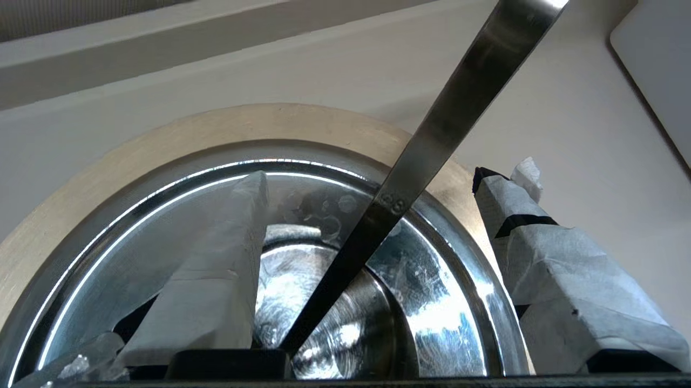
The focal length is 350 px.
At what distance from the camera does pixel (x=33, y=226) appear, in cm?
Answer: 16.6 centimeters
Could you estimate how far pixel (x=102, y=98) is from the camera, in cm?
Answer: 19.5 centimeters
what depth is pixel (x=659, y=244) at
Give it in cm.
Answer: 19.5 centimeters
